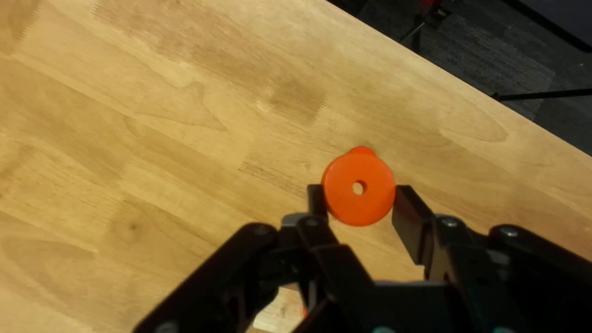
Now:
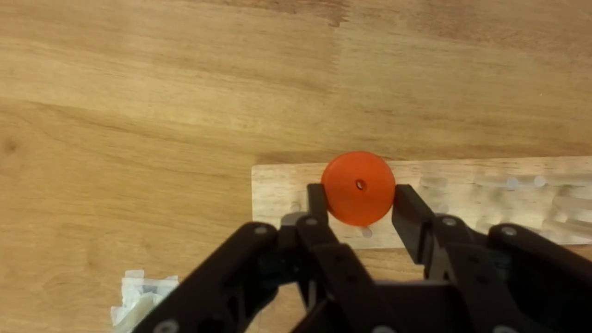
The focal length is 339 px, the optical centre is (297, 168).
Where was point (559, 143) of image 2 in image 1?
hidden
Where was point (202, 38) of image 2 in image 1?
[262, 202]
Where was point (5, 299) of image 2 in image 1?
[100, 311]
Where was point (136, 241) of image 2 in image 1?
hidden
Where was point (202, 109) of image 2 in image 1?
hidden
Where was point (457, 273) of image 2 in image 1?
on the gripper
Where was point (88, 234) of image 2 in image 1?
[161, 288]
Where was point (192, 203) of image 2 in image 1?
hidden
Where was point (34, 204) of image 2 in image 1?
[135, 263]
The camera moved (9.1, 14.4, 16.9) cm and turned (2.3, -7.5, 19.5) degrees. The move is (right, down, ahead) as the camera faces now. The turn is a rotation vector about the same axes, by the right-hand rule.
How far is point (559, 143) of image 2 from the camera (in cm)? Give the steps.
Same point in image 1: hidden, so can't triangulate
Estimated depth ≈ 22.1 cm
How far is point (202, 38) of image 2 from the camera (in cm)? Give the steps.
Same point in image 1: (262, 202)
Lens distortion: small
With the camera's turn undone = (262, 202) rotated by (-2.3, 7.5, -19.5) degrees = (321, 218)
Disparity in y = 218 - 38 = 180 px
Pixels from centre = 218 - 168 = 50 px
Depth = (focal length × move down - pixels from centre × move ahead) / disparity = (339 × 14.4 - 50 × 16.9) / 180 = (4881.6 - 845) / 180 = 4036.6 / 180 = 22.4 cm
